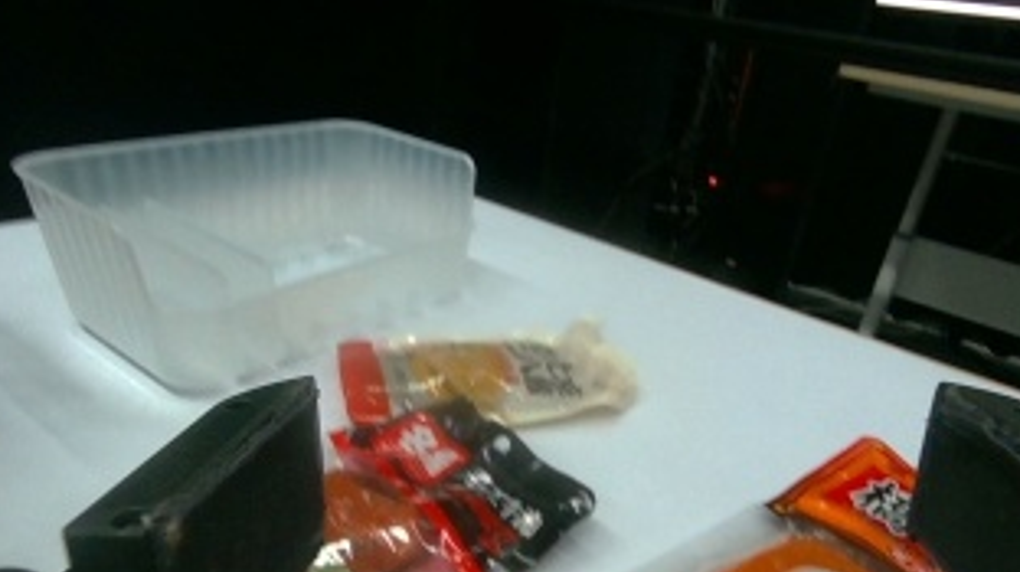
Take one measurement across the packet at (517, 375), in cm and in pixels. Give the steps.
True size ~ 16.1 cm
Endpoints: (343, 390), (630, 366)
Size in the image = sqrt((630 - 343)**2 + (390 - 366)**2) = 288 px
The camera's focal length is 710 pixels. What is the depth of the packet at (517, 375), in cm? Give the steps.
Distance from the camera = focal length * true size / size in the image = 710 * 16.1 / 288 = 39.7 cm
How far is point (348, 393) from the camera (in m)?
0.356
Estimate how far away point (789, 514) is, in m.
0.322
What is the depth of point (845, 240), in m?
2.071
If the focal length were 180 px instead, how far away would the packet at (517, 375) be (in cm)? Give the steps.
Distance from the camera = focal length * true size / size in the image = 180 * 16.1 / 288 = 10.1 cm
